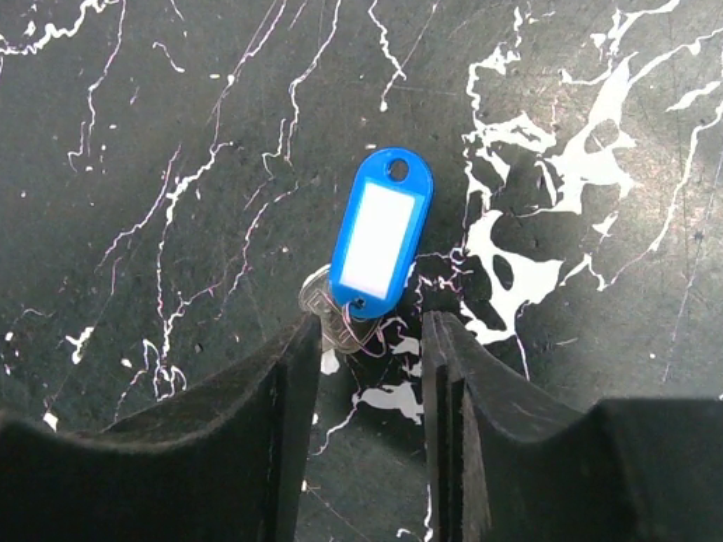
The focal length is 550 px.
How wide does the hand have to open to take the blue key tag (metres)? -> 0.021
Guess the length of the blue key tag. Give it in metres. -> 0.048
